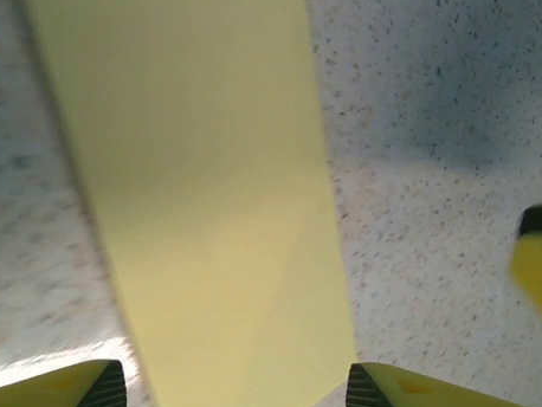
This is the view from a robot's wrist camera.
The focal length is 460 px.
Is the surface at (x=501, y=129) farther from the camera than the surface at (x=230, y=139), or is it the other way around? That's the surface at (x=501, y=129).
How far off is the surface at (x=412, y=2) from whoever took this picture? Roughly 8.3 inches from the viewpoint.
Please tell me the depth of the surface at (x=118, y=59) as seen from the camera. I'd say 5.3 inches.
